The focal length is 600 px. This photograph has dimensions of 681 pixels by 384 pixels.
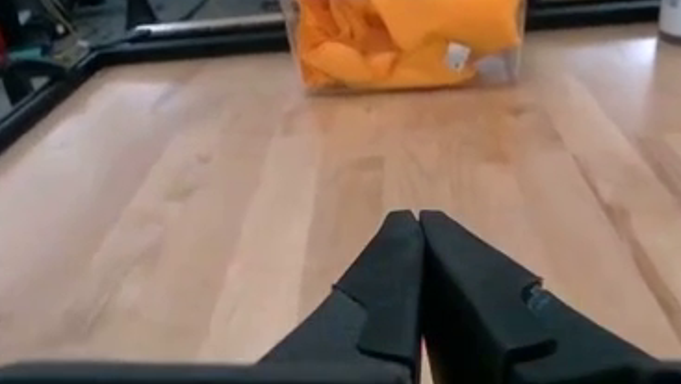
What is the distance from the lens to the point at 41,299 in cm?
37.1

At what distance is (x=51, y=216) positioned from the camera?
0.455 meters

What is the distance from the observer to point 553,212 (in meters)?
0.386

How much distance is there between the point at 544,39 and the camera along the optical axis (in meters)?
0.670

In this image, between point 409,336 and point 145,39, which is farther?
point 145,39

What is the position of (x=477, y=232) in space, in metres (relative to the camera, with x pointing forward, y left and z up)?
(0.379, -0.087, -0.025)

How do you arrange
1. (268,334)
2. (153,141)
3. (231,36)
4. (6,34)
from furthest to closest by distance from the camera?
(6,34), (231,36), (153,141), (268,334)

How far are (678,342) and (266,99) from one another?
43.5cm

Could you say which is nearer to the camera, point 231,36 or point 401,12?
point 401,12

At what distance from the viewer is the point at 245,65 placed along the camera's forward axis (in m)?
0.704

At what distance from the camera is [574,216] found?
0.380 metres

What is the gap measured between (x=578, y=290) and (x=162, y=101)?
0.468 metres

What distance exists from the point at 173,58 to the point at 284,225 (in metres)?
0.421

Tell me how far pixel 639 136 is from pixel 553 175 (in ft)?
0.303

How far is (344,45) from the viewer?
1.861 feet

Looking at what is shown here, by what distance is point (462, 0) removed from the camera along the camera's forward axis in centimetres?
52.6

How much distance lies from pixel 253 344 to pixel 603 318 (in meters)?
0.180

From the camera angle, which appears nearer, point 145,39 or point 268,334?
point 268,334

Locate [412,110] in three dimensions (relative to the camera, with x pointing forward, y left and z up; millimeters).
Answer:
(545, -66, 75)

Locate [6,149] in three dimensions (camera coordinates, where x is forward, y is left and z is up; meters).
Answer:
(0.567, 0.310, 0.040)

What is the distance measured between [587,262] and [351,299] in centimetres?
30.5

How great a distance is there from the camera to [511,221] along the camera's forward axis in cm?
38.4

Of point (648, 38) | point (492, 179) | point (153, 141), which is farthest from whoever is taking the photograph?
point (648, 38)
